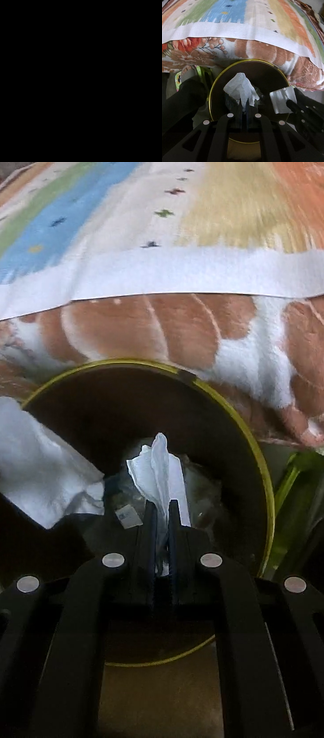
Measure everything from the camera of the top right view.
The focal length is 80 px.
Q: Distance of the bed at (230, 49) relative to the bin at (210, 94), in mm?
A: 117 mm
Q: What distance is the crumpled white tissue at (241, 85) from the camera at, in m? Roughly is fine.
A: 0.12 m
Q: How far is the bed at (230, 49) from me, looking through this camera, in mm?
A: 171 mm
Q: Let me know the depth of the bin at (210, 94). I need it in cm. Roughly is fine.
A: 17 cm
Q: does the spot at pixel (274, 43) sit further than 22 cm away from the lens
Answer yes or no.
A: No
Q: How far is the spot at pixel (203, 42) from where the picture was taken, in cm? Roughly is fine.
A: 15 cm
